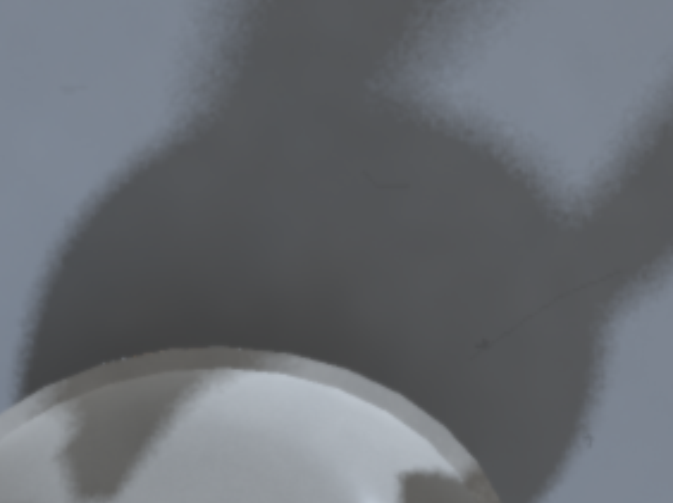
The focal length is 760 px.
[request] What is the depth value of the spot at pixel (189, 120)?
[reply] 110 millimeters
[request] How far are the spot at pixel (146, 225) and the spot at pixel (416, 44) from each other?
[reply] 47 millimeters
[request] Along the viewing direction, how far away is the spot at pixel (266, 430)?
[reply] 123 millimeters
[request] How far does the camera sit from the spot at pixel (645, 87)?
[reply] 125 millimeters
[request] how far away is the spot at pixel (58, 122) from the camera in this shot
[reply] 105 millimeters
[request] What is the distance between the camera and the spot at pixel (182, 411)?
[reply] 118 millimeters
[request] Where along the depth axis is the spot at pixel (416, 44), counting from the camera?
[reply] 115 millimeters
[request] At what distance from the camera does the spot at pixel (146, 225) appear?
[reply] 113 millimeters
